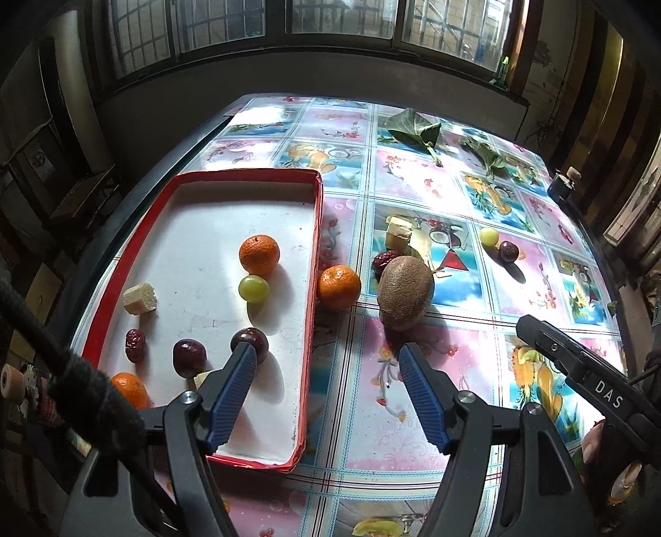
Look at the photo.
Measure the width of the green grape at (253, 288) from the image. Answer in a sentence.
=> I'd put it at 1.0 inches.
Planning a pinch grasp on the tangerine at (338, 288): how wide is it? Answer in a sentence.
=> That'd be about 1.3 inches.
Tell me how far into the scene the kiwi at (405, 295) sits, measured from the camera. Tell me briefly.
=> Maybe 7.1 inches.
